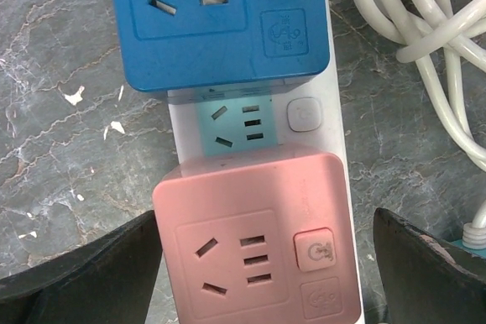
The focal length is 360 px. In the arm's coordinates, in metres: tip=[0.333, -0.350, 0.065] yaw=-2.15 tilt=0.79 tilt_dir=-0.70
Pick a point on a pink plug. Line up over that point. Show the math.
Pink plug: pixel (252, 211)
Spot straight below the gripper: (267, 219)
Error right in the image: about -0.008 m
Error up in the image: about 0.011 m
Image right, in the arm's axes = (cos(yaw), sin(yaw)) = (cos(-2.15), sin(-2.15)) = (-0.547, -0.837)
Image up, in the arm's axes = (-sin(yaw), cos(yaw)) = (0.837, -0.547)
Move = error right * image right + error up * image up = -0.008 * (-0.547, -0.837) + 0.011 * (0.837, -0.547) = (0.014, 0.001) m
New position = tip + move = (0.333, -0.350) + (0.014, 0.001) = (0.347, -0.349) m
Distance to move = sqrt(0.014^2 + 0.001^2) = 0.014 m
Lined up to begin with (within 0.02 m)? 0.014 < 0.02, so yes
